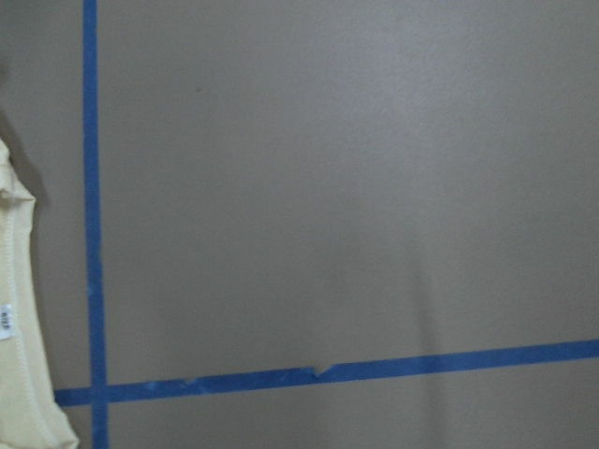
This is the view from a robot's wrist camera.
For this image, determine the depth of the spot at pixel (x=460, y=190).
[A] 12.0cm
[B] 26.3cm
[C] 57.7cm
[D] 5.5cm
B
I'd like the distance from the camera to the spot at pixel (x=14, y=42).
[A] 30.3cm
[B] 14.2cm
A
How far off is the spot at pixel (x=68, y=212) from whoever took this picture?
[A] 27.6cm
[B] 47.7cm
A
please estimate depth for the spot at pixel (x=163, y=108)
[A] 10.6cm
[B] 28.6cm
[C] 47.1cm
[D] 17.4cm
B
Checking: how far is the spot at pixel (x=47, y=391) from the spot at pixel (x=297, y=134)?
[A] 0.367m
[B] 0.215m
B
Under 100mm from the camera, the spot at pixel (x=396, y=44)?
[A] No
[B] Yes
A
